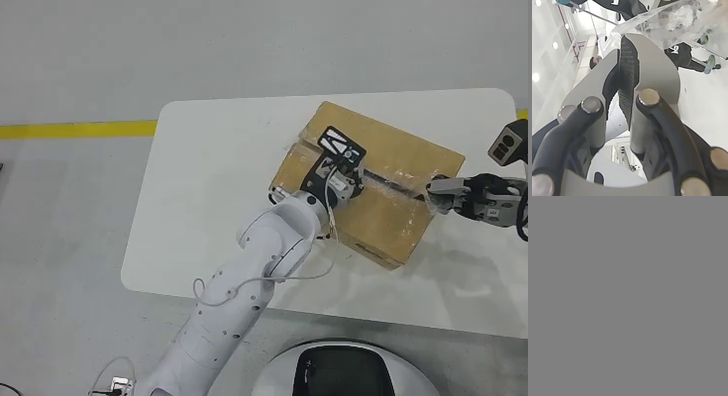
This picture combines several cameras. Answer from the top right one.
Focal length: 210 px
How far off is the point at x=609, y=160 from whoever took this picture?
Somewhere near 21 inches.
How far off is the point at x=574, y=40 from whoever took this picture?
Somewhere near 311 inches.
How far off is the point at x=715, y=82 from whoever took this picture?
Somewhere near 100 inches.
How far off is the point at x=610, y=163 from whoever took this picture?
Somewhere near 20 inches.
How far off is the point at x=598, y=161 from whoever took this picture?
Somewhere near 20 inches.
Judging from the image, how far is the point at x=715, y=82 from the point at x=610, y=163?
About 91 inches apart.
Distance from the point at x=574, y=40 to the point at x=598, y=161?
About 317 inches.
